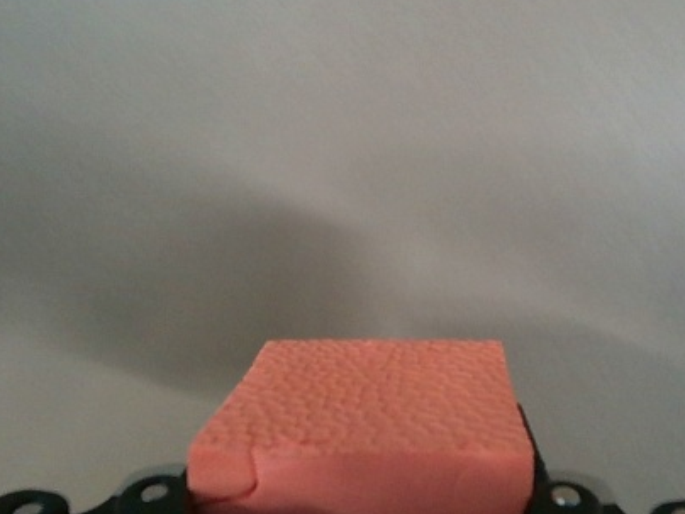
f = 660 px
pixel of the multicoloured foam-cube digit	not in frame
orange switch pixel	no orange switch in view
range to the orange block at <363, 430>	12.0 cm
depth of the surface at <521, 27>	21.1 cm
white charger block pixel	not in the image
